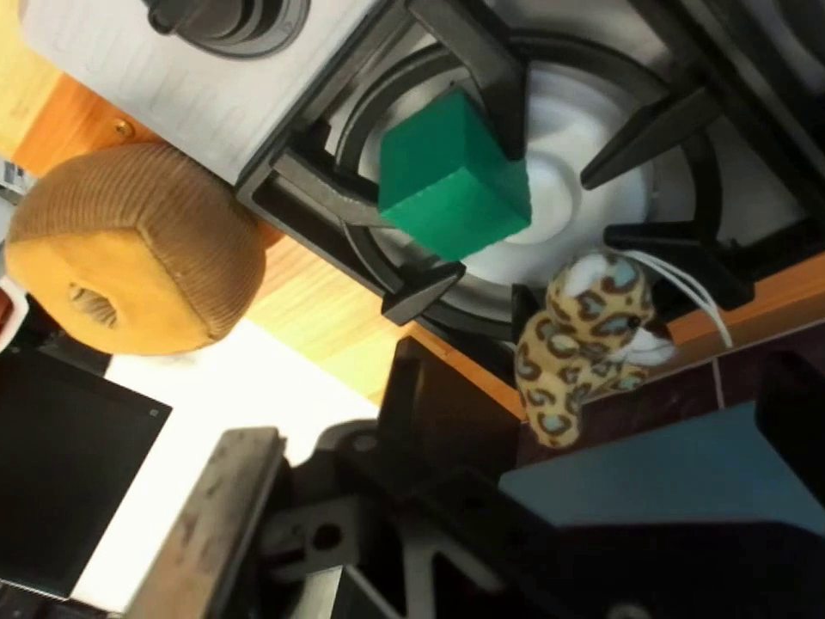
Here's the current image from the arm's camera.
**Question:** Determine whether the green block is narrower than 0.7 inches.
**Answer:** no

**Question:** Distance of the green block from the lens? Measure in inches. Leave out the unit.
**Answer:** 6.1

